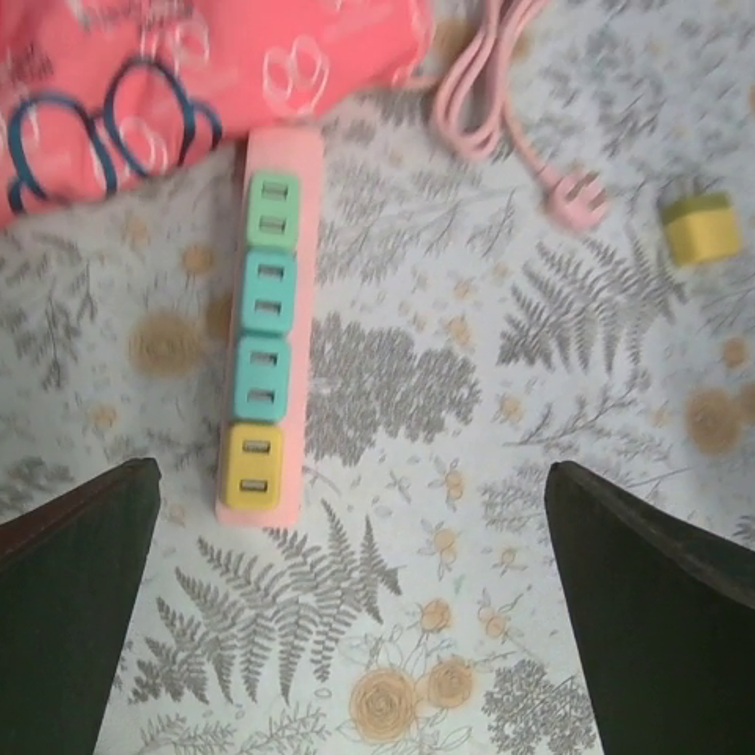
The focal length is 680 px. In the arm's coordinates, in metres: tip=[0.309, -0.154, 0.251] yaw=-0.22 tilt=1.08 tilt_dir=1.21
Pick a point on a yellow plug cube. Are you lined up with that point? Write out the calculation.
Yellow plug cube: pixel (250, 494)
Spot straight below the gripper: (263, 492)
Error right in the picture ≈ -0.006 m
Error up in the picture ≈ 0.000 m
Picture right, in the arm's axes = (cos(yaw), sin(yaw)) = (cos(-0.22), sin(-0.22)) = (0.976, -0.218)
Picture up, in the arm's axes = (-sin(yaw), cos(yaw)) = (0.218, 0.976)
Move = error right * picture right + error up * picture up = -0.006 * (0.976, -0.218) + 0.000 * (0.218, 0.976) = (-0.006, 0.001) m
New position = tip + move = (0.309, -0.154) + (-0.006, 0.001) = (0.303, -0.153) m
Distance to move = sqrt((-0.006)^2 + 0.001^2) = 0.006 m
Lined up (within 0.02 m)? 0.006 < 0.02, so yes
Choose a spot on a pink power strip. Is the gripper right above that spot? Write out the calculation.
Pink power strip: pixel (283, 150)
Spot straight below the gripper: (263, 492)
Error right in the picture ≈ 0.010 m
Error up in the picture ≈ 0.196 m
Picture right, in the arm's axes = (cos(yaw), sin(yaw)) = (cos(-0.22), sin(-0.22)) = (0.976, -0.218)
Picture up, in the arm's axes = (-sin(yaw), cos(yaw)) = (0.218, 0.976)
Move = error right * picture right + error up * picture up = 0.010 * (0.976, -0.218) + 0.196 * (0.218, 0.976) = (0.052, 0.189) m
New position = tip + move = (0.309, -0.154) + (0.052, 0.189) = (0.361, 0.035) m
Distance to move = sqrt(0.052^2 + 0.189^2) = 0.196 m
Lined up (within 0.02 m)? 0.196 >= 0.02, so no
